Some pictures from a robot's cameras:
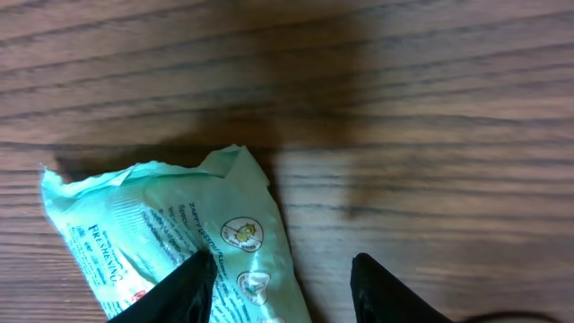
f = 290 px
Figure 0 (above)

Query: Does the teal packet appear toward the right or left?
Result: left
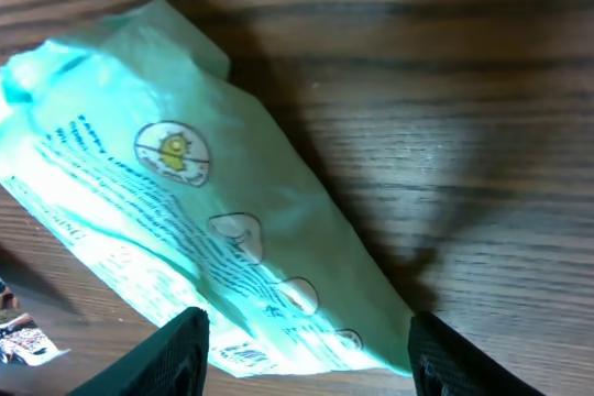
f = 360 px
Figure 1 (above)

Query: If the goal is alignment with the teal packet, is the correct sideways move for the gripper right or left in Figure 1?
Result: left
